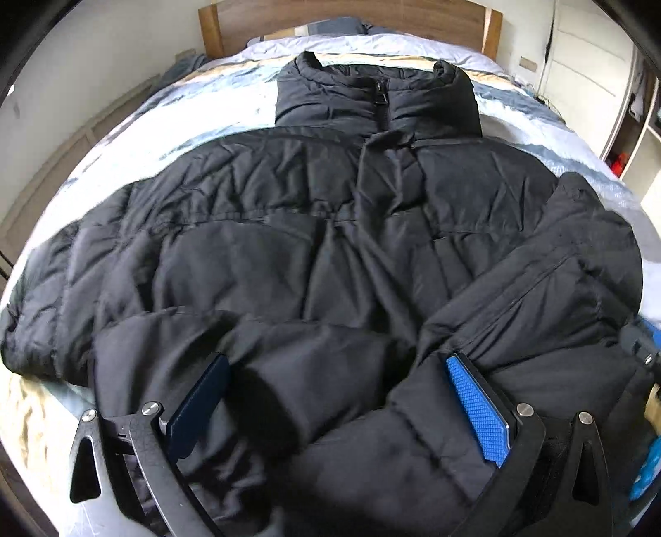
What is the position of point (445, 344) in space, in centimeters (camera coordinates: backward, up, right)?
(-11.2, -3.1, 5.3)

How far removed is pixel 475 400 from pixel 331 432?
0.058m

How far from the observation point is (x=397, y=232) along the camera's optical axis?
0.175m

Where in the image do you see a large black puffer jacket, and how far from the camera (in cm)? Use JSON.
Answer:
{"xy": [322, 231], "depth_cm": 17.1}

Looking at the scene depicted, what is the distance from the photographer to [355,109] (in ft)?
0.787

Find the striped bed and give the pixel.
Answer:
(136, 136)

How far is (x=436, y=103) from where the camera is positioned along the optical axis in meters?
0.230

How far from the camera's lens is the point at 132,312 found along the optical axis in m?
0.124

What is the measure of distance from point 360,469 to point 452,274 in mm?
130

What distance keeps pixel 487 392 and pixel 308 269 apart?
4.59 inches

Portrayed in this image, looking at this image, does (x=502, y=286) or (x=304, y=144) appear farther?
(x=304, y=144)

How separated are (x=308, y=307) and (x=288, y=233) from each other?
5.5 cm

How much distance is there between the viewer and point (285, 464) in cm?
8.2

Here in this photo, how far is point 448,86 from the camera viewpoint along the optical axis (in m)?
0.229

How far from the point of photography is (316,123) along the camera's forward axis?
24.6 cm

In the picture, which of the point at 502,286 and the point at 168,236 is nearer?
the point at 502,286

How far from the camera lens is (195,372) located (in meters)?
0.085

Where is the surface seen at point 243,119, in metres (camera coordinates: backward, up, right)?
(-0.358, 0.283, -0.161)

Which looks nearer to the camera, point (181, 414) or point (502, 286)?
point (181, 414)
